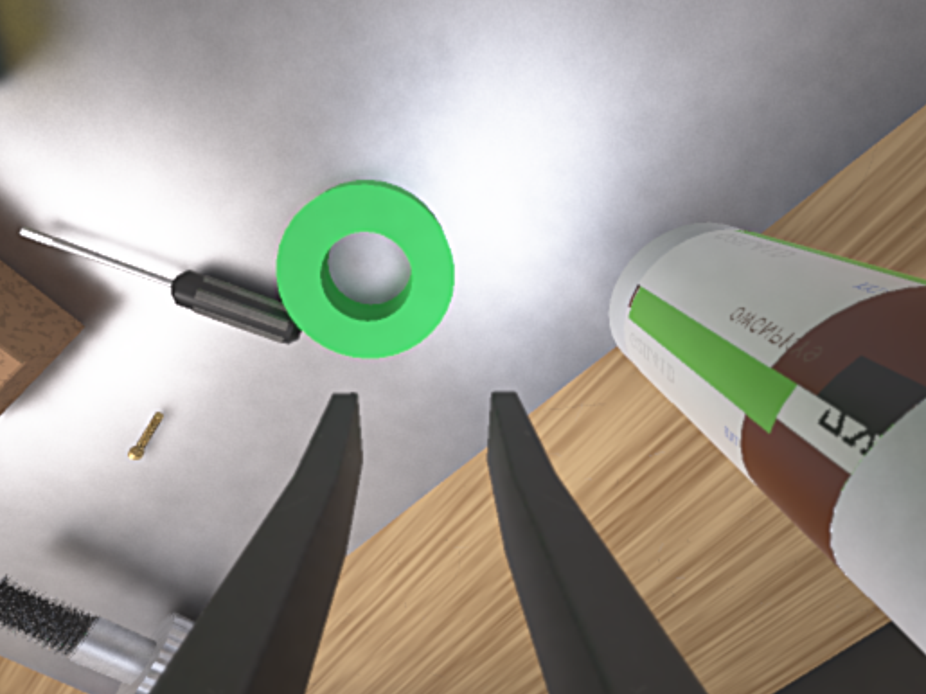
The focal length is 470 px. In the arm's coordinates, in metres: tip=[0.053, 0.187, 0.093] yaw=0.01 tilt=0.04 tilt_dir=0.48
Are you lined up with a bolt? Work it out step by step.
Bolt: pixel (144, 437)
Going straight down, the gripper lands at: (417, 317)
Error right in the picture ~ -0.119 m
Error up in the picture ~ -0.058 m
Picture right, in the arm's axes = (cos(yaw), sin(yaw)) = (cos(0.01), sin(0.01)) = (1.000, 0.010)
Picture up, in the arm's axes = (-sin(yaw), cos(yaw)) = (-0.010, 1.000)
Move = error right * picture right + error up * picture up = -0.119 * (1.000, 0.010) + (-0.058) * (-0.010, 1.000) = (-0.118, -0.059) m
Target = tip + move = (0.053, 0.187) + (-0.118, -0.059) = (-0.065, 0.128) m
Length of the move = sqrt((-0.118)**2 + (-0.059)**2) = 0.132 m
Lined up (within 0.02 m)? 0.132 >= 0.02, so no
